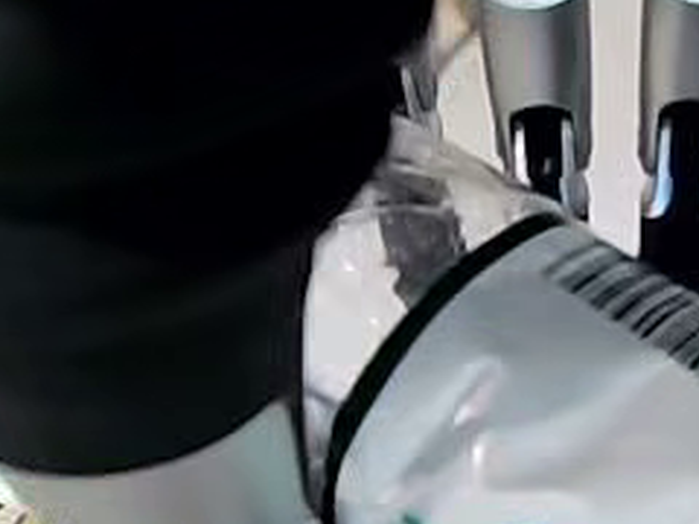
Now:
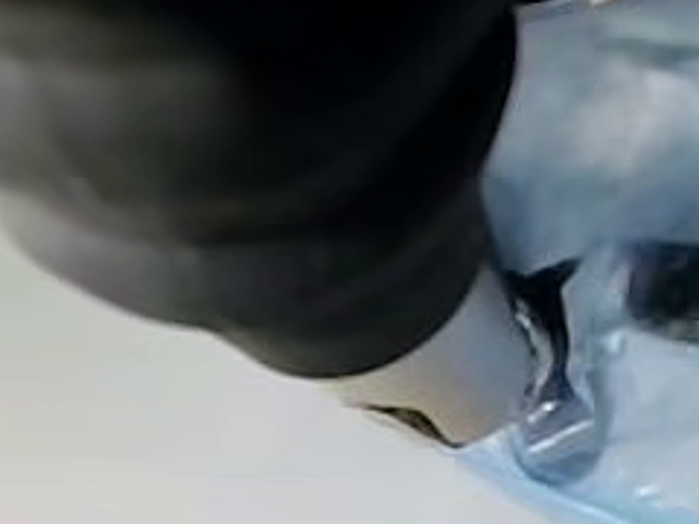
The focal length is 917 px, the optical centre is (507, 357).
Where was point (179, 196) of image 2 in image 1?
on the gripper
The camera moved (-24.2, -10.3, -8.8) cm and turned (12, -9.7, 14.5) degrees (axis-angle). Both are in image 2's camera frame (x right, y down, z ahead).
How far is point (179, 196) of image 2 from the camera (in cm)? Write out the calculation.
In image 1: it moves with the camera, so can't triangulate
Depth ≈ 5.8 cm
